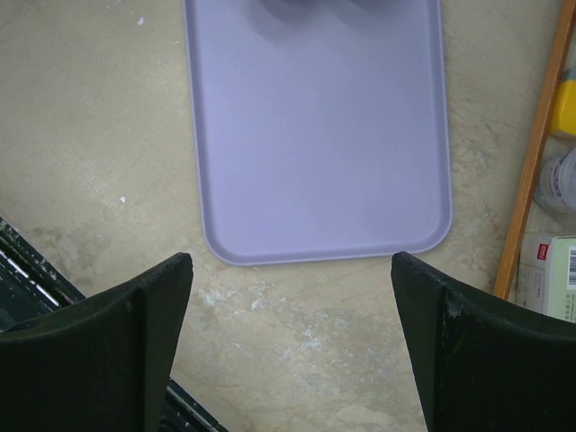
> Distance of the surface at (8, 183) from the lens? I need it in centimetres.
33.8 centimetres
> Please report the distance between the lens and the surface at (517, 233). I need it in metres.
0.291 metres
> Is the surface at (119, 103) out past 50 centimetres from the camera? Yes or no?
No
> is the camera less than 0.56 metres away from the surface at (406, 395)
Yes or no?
Yes
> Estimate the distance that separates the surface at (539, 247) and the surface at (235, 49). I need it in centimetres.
30.8 centimetres
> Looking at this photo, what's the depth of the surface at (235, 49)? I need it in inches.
12.5 inches
